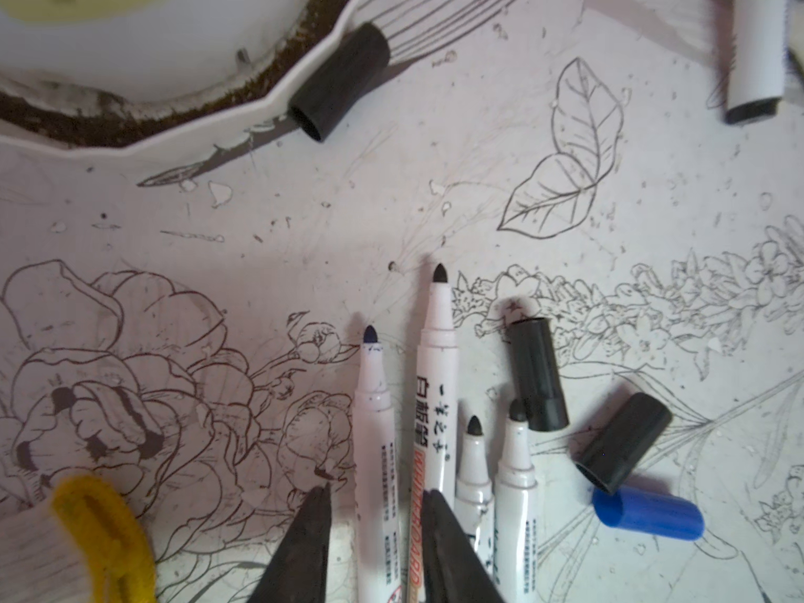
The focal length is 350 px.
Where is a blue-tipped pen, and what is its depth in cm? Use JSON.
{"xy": [374, 436], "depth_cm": 11.1}
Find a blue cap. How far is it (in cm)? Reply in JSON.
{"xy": [648, 512], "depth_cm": 12.1}
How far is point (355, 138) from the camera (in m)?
0.118
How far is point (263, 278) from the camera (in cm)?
11.5
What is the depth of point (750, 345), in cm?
13.9
